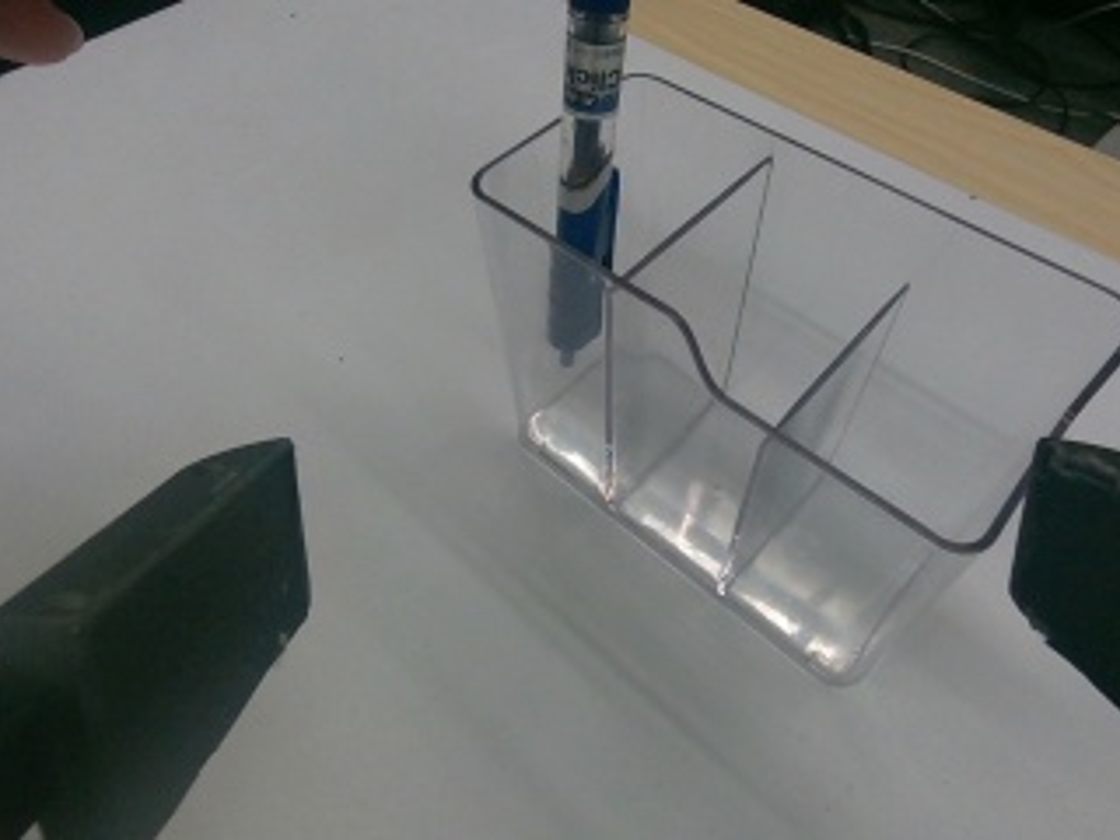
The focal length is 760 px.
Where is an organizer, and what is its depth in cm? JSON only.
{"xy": [841, 355], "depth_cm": 16.2}
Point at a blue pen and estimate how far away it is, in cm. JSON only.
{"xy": [596, 180], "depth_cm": 17.7}
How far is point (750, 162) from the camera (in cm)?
18.4
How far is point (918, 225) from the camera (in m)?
0.163
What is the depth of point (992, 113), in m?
0.382
